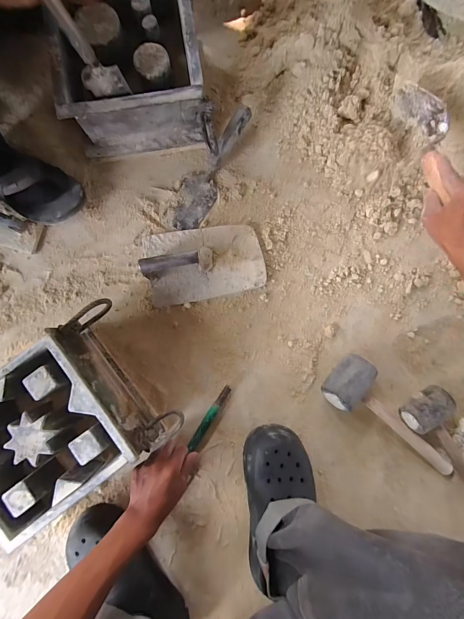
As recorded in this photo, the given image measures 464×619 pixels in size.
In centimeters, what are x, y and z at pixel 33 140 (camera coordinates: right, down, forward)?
(-41.1, -35.0, 60.1)

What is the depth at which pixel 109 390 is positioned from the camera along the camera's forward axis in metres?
0.505

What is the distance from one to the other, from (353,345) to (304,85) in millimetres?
537

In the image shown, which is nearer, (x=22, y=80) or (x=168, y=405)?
(x=168, y=405)

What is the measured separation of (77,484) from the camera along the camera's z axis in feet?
1.404

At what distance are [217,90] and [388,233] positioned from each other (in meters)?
0.465

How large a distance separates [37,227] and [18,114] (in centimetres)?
25.7

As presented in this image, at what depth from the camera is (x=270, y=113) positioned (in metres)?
0.605

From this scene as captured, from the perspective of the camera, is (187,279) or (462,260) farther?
(187,279)

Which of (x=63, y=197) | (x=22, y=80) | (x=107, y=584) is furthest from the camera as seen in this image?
(x=22, y=80)

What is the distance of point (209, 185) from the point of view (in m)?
0.584

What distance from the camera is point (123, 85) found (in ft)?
1.523

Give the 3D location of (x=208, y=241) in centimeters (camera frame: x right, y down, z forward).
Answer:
(-4.7, -13.5, 57.6)

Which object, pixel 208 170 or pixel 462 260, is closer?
pixel 462 260

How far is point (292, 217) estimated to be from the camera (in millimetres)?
590

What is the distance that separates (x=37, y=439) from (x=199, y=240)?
42.4cm

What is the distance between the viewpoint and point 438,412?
1.753 feet

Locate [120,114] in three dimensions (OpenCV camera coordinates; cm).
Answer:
(-19.7, -34.3, 51.1)

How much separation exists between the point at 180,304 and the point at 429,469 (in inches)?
23.22

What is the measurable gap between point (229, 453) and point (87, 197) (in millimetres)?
580

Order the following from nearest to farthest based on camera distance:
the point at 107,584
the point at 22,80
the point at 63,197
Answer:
the point at 107,584 → the point at 63,197 → the point at 22,80

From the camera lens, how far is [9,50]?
591mm

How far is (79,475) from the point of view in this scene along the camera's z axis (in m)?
0.443
